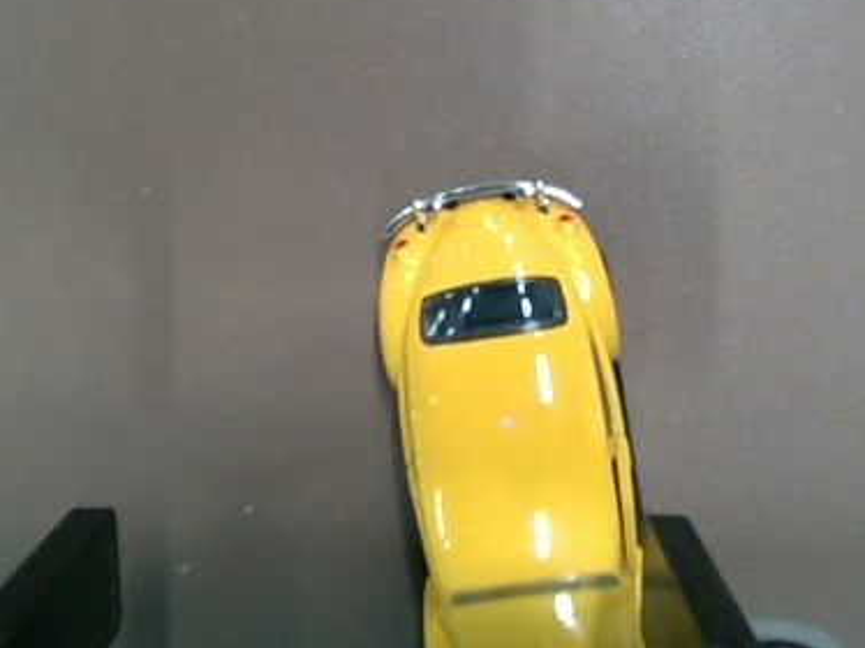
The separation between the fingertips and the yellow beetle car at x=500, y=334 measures 43 mm.
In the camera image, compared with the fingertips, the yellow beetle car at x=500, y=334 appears higher.
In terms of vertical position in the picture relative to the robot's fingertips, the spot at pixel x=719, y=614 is further down.
